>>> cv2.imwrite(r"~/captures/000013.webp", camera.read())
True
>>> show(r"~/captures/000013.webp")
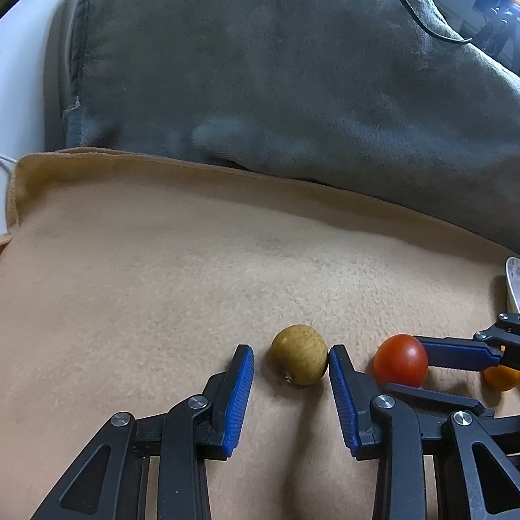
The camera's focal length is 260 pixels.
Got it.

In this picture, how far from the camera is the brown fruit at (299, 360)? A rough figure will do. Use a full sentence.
The brown fruit at (299, 360) is at a depth of 111 mm.

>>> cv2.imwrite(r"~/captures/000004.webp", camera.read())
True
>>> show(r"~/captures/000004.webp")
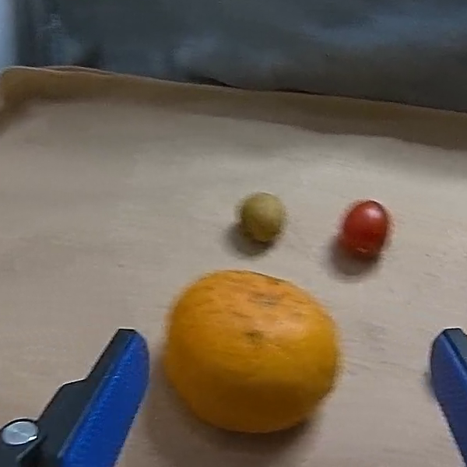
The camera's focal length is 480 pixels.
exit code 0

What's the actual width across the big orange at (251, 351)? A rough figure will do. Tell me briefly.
In reality, the big orange at (251, 351) is 71 mm wide.

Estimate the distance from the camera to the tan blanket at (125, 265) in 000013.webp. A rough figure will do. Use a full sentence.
Relative to the camera, the tan blanket at (125, 265) in 000013.webp sits at a depth of 127 mm.

